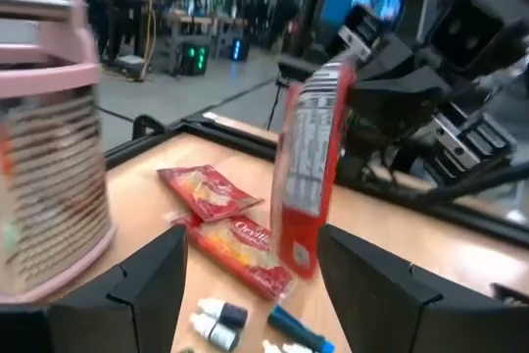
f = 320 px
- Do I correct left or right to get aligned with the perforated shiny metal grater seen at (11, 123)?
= left
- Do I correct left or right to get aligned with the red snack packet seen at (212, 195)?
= left
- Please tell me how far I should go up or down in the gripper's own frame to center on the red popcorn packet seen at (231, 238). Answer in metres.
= 0.149 down
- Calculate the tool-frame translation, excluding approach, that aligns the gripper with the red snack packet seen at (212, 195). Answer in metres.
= 0.026 left; 0.125 down
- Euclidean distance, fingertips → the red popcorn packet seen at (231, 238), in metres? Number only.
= 0.293
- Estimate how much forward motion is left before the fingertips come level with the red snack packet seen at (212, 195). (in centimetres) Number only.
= 33.4
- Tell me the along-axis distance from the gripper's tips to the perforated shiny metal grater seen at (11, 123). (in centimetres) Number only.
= 12.0
